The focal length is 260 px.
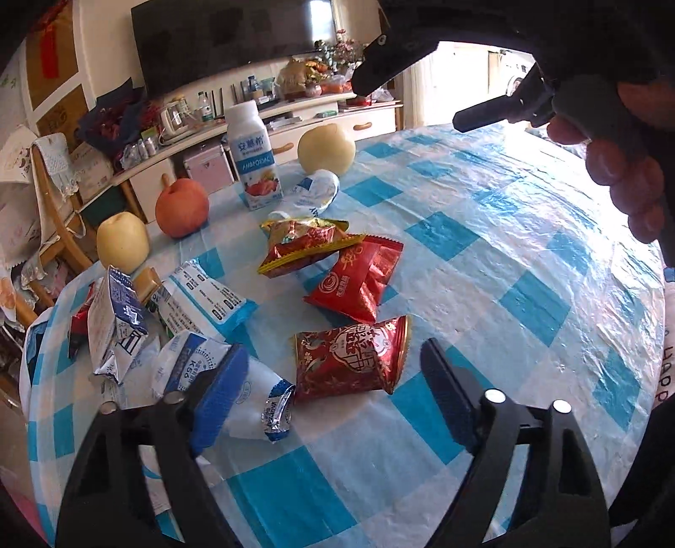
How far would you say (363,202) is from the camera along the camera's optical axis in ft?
0.948

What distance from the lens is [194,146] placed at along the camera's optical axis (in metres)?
1.112

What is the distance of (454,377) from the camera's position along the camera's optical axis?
0.080 meters

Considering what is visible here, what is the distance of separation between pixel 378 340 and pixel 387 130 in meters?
1.768

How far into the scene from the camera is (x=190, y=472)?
0.041 metres

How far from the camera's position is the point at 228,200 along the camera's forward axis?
35.0 centimetres

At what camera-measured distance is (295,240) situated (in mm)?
180

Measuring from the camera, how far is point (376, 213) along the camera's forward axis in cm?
26.8

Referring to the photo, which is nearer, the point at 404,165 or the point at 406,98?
the point at 404,165

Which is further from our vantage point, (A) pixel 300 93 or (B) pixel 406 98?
(B) pixel 406 98

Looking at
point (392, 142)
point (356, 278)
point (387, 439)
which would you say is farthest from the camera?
point (392, 142)

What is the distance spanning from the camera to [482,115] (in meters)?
0.137

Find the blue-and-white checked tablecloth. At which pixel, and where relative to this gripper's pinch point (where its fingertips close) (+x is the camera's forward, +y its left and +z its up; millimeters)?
(527, 261), offset (60, -180, 47)

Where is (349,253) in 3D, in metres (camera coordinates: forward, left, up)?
(0.191, -0.012, 0.016)

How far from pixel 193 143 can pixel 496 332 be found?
1392mm

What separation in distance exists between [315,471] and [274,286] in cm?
14.6

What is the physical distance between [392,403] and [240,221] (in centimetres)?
26.2

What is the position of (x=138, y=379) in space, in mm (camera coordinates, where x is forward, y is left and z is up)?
(137, 142, -76)
